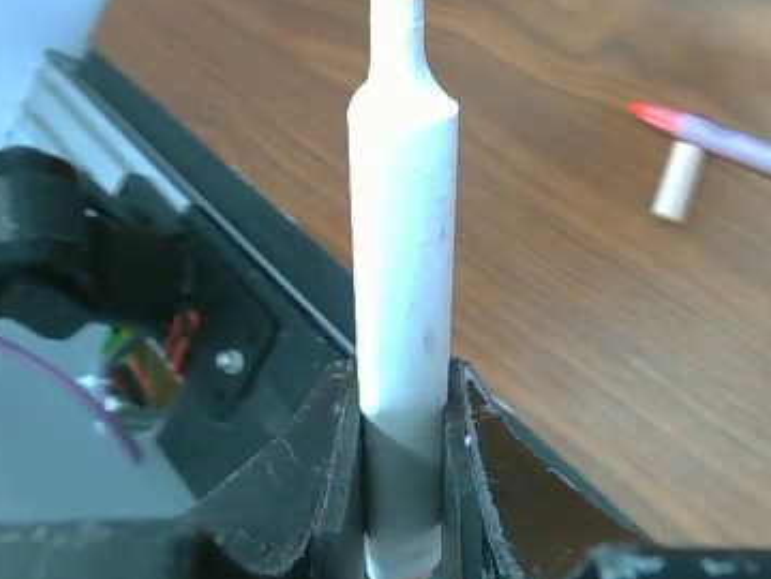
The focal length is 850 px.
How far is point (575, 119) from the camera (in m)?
0.378
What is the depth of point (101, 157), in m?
0.625
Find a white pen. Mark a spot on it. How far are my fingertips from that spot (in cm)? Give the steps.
Where the fingertips would meet: pixel (405, 383), depth ≈ 14.9 cm
White pen: pixel (405, 228), depth ≈ 10.2 cm
Ahead = object depth - fingertip depth = 10.2 - 14.9 = -4.7 cm
Right of the fingertips ≈ 0.1 cm
Down from the fingertips ≈ -2.4 cm
Distance = sqrt(ahead^2 + right^2 + down^2) = sqrt((-4.7)^2 + 0.1^2 + (-2.4)^2) = 5.3 cm
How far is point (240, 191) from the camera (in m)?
0.519
